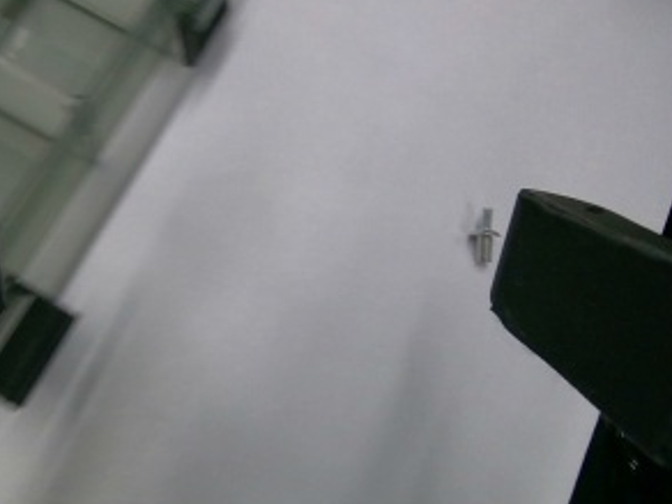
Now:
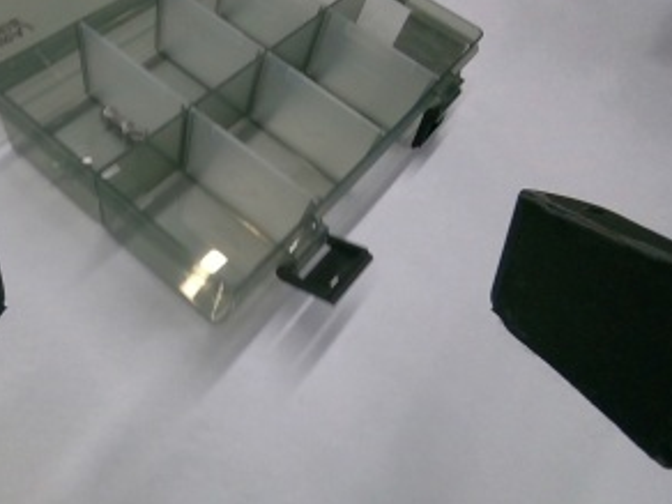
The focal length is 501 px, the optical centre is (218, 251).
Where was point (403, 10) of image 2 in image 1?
out of view
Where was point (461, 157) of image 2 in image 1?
[265, 60]
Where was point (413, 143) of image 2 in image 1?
[185, 61]
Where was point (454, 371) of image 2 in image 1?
[254, 394]
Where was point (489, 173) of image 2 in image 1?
[305, 77]
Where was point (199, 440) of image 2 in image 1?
out of view
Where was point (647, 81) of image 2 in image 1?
out of view
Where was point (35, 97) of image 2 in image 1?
out of view
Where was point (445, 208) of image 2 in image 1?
[241, 151]
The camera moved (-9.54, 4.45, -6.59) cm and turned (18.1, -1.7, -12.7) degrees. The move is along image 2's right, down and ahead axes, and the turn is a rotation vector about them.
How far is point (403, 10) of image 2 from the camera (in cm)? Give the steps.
Same point in image 1: out of view, so can't triangulate
Depth by eye ~ 26.1 cm
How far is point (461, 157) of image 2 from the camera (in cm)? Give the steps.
Same point in image 1: (265, 60)
Lens distortion: small
Corrected for the turn = (265, 60) rotated by (-18.1, 1.7, 12.7) degrees = (298, 241)
Disparity in x = 298 - 461 = -163 px
Pixels from centre = 298 - 218 = 80 px
Depth = (focal length * move right - pixels from centre * move ahead) / disparity = (501 * (-9.54) - 80 * (-6.59)) / (-163) = (-4779.54 - (-527.2)) / (-163) = -4252.34 / (-163) = 26.1 cm
